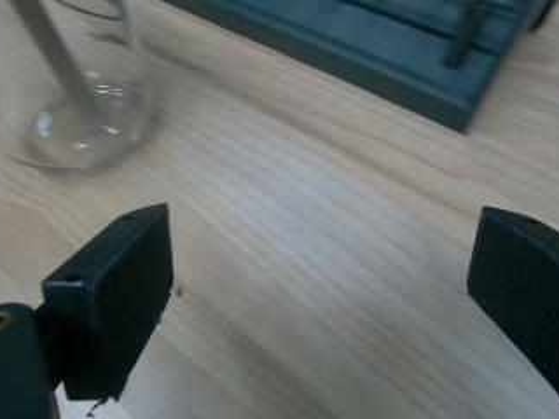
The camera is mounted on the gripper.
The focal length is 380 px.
Q1. Quick check: how far is the surface at [0, 287] from the surface at [538, 332] (centimetres)?
A1. 17cm.

Q2. Tell me if the surface at [65, 110] is beyond 12cm from the camera. (Y/N)
A2. Y.

Q3. how far away is the surface at [463, 231] from the camera in this shot
(in centimetres)
A3. 14cm.

Q4. Depth reading at the surface at [528, 226] (centimetres)?
A4. 8cm.

